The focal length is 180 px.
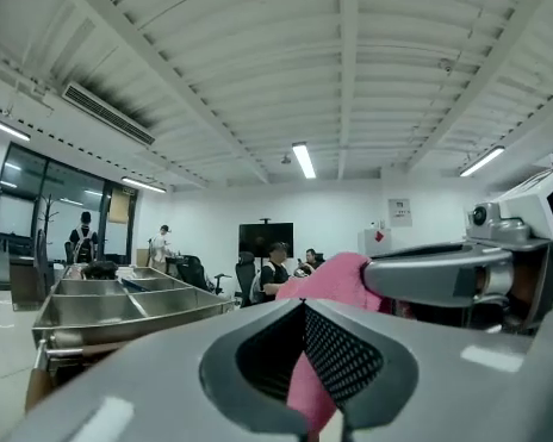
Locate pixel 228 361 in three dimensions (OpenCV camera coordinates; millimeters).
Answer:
(-18, 50, 56)

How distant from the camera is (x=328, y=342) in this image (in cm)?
8.2

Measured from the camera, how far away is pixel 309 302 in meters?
0.101

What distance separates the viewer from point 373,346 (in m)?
0.056

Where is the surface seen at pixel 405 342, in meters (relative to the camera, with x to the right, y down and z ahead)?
(0.049, 0.050, 0.053)

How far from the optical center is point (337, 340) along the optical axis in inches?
2.97

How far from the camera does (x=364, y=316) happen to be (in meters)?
0.079

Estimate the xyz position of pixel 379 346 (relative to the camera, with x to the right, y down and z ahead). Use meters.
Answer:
(0.038, 0.050, 0.055)

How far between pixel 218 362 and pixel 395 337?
0.068m

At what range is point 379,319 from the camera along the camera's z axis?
7.3cm

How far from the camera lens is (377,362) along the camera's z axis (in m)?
0.052

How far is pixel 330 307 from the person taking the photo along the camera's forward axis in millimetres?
91

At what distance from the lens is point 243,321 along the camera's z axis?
0.082 metres
